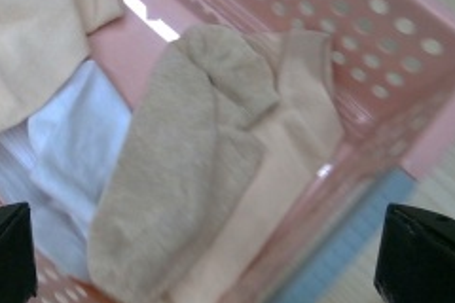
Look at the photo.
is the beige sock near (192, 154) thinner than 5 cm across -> no
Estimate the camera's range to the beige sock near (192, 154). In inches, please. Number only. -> 9.2
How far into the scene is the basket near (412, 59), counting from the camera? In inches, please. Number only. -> 7.8
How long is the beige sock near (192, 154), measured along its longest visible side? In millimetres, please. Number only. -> 166
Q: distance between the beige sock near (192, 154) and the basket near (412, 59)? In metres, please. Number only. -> 0.118
